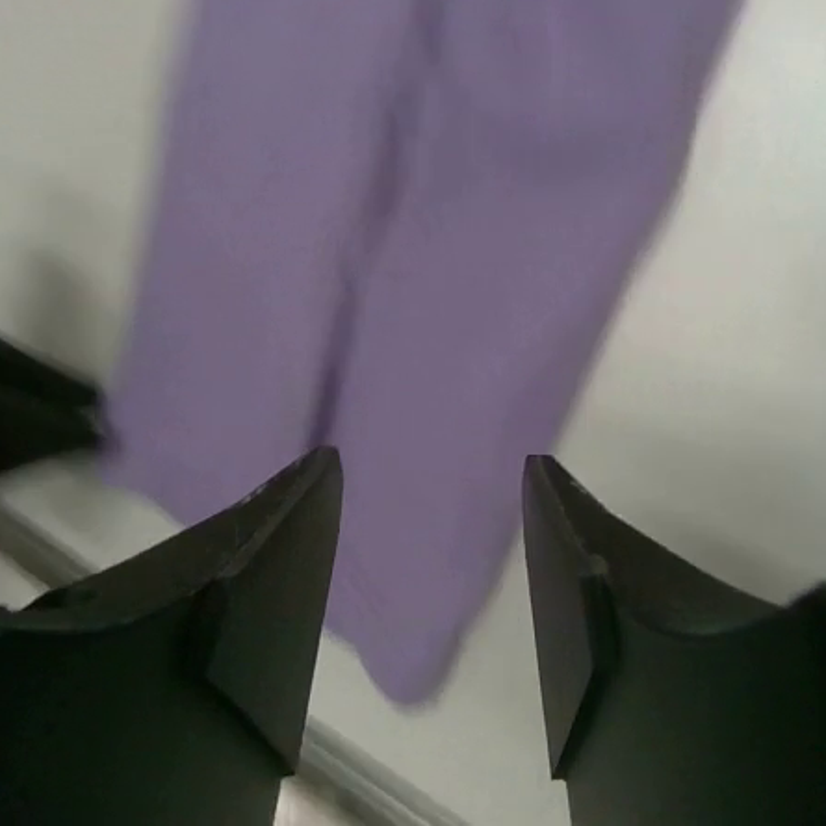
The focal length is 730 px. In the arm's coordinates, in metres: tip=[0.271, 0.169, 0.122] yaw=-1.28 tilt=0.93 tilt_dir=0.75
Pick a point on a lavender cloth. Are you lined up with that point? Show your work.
Lavender cloth: pixel (431, 130)
Where the gripper would land if lowered vertically: (591, 424)
Gap right in the picture ≈ -0.055 m
Gap up in the picture ≈ 0.096 m
Picture right, in the arm's axes = (cos(yaw), sin(yaw)) = (cos(-1.28), sin(-1.28)) = (0.287, -0.958)
Picture up, in the arm's axes = (-sin(yaw), cos(yaw)) = (0.958, 0.287)
Move = gap right × picture right + gap up × picture up = -0.055 × (0.287, -0.958) + 0.096 × (0.958, 0.287) = (0.076, 0.080) m
Goal = tip + move = (0.271, 0.169) + (0.076, 0.080) = (0.347, 0.249) m
Distance to move = √(0.076² + 0.080²) = 0.110 m
Lined up (within 0.02 m)? 0.110 ≥ 0.02, so no
